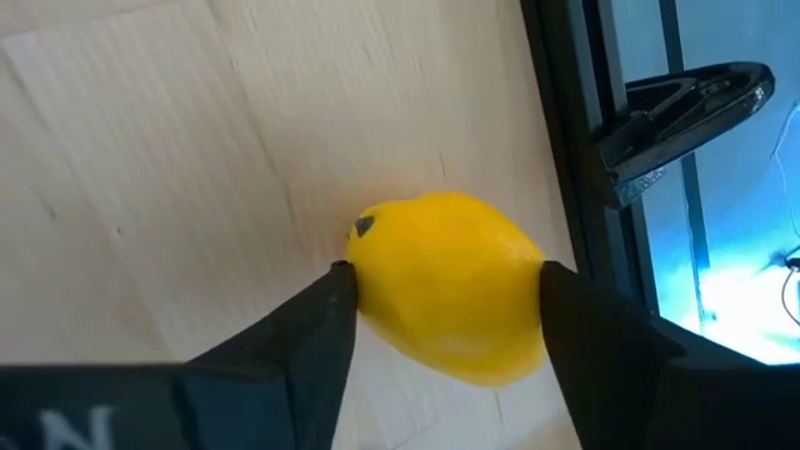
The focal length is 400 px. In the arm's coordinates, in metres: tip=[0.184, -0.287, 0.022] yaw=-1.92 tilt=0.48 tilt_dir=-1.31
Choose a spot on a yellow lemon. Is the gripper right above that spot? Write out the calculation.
Yellow lemon: at (450, 300)
Going straight down, the gripper lands at: (437, 291)
Error right in the image ~ -0.001 m
Error up in the image ~ 0.001 m
Image right, in the arm's axes = (cos(yaw), sin(yaw)) = (cos(-1.92), sin(-1.92)) = (-0.342, -0.940)
Image up, in the arm's axes = (-sin(yaw), cos(yaw)) = (0.940, -0.342)
Move = error right * image right + error up * image up = -0.001 * (-0.342, -0.940) + 0.001 * (0.940, -0.342) = (0.001, 0.001) m
Goal = tip + move = (0.184, -0.287) + (0.001, 0.001) = (0.185, -0.286) m
Length of the move = sqrt(0.001**2 + 0.001**2) = 0.001 m
Lined up (within 0.02 m)? 0.001 < 0.02, so yes
